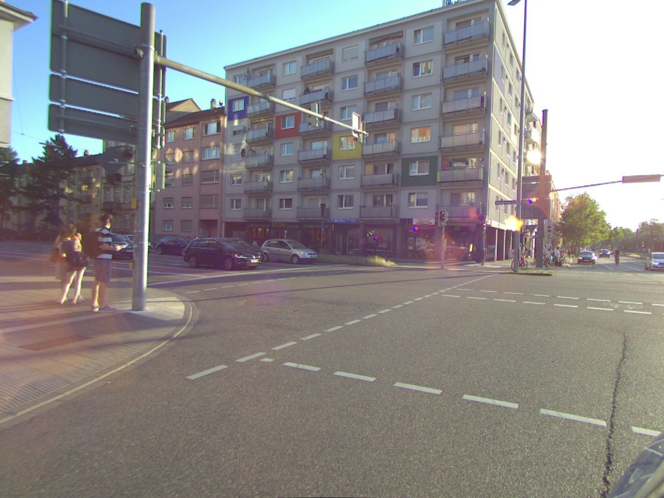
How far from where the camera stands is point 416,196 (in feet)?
120

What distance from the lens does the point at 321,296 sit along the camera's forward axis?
10.9 m

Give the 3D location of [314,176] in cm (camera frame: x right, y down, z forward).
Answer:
(-178, -730, 4311)

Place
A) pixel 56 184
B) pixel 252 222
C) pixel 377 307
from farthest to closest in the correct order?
pixel 56 184 → pixel 252 222 → pixel 377 307

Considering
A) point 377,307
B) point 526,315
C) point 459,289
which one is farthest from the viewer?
point 459,289

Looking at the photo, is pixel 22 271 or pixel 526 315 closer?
pixel 526 315

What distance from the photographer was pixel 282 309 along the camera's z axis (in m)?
9.07

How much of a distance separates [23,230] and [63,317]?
82490 mm

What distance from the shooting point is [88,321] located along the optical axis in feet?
24.3

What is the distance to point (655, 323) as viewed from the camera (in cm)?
769

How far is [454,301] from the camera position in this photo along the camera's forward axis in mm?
10315

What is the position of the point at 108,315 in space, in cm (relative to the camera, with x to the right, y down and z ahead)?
(-436, 124, 799)

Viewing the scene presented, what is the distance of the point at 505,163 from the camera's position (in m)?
38.2

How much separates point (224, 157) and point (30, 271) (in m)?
34.9

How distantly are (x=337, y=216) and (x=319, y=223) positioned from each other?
2375mm

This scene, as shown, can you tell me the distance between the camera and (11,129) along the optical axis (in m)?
12.8

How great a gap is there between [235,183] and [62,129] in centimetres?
4091

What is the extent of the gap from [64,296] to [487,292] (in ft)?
35.8

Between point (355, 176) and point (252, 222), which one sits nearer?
point (355, 176)

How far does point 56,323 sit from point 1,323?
94cm

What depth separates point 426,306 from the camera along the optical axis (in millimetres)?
9567

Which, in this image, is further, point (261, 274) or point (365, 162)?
point (365, 162)

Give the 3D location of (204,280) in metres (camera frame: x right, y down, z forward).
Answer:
(-4.70, 1.11, 15.14)
